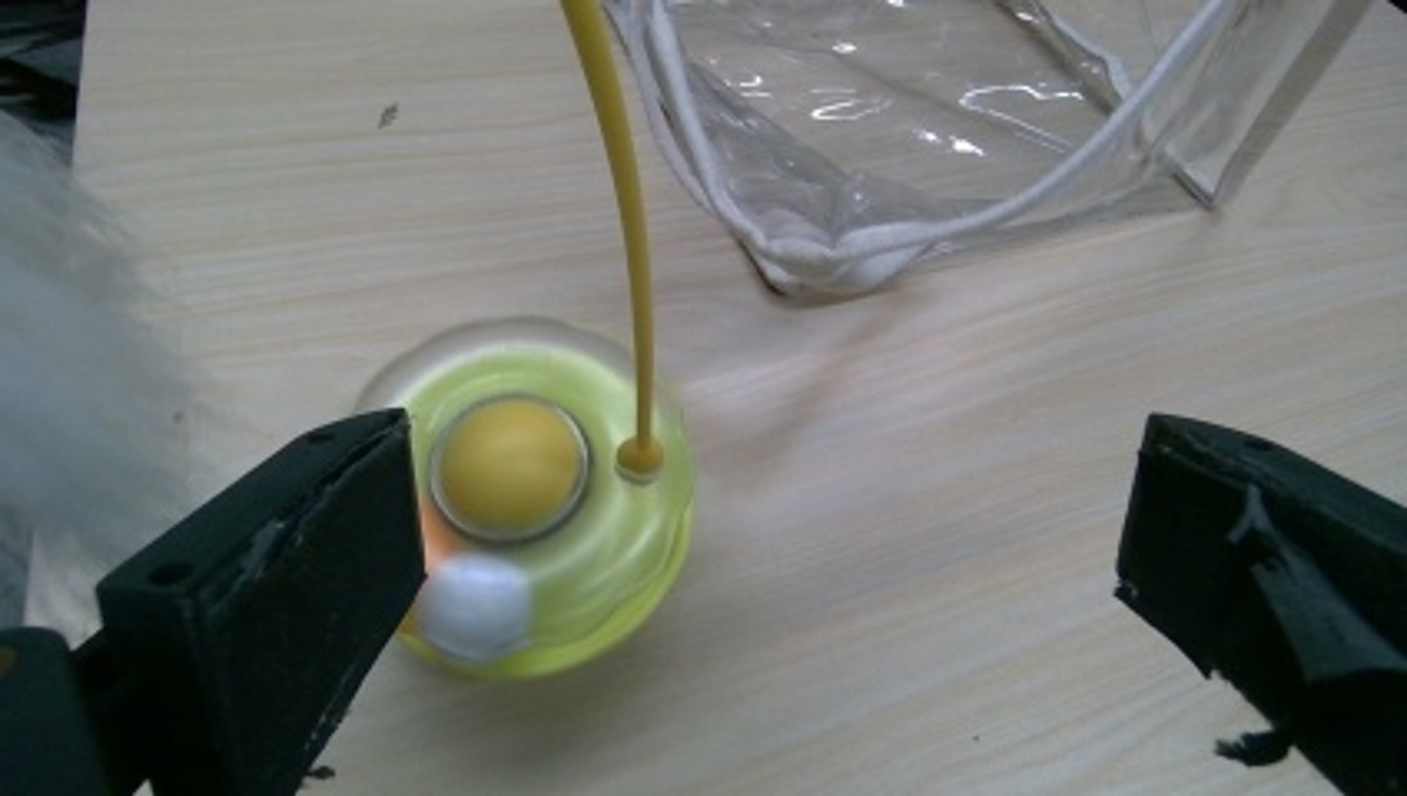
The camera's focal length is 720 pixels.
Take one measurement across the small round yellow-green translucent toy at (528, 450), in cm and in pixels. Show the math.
Real span: about 8.9 cm
Opposite edges: (507, 324), (566, 667)
Span in pixels = sqrt((566 - 507)^2 + (667 - 324)^2) = 348 px
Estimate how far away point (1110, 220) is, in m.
0.342
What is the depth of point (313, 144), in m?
0.290
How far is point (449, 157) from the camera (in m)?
0.298
